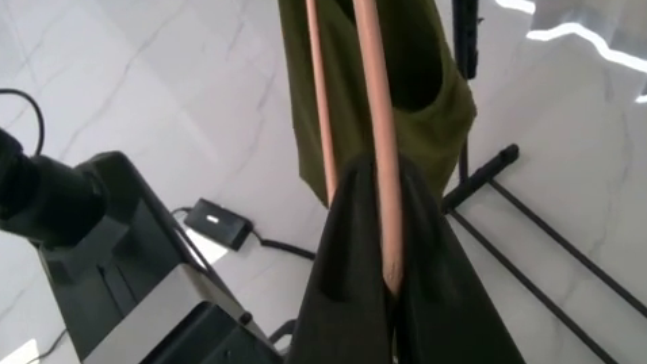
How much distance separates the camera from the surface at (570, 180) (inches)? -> around 45.3 in
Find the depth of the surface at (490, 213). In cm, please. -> around 113.6 cm
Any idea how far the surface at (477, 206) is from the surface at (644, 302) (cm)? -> around 43.1 cm
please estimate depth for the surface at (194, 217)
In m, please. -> around 1.329 m
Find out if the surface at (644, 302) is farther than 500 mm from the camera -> yep
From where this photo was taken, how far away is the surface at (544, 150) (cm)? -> around 121.2 cm
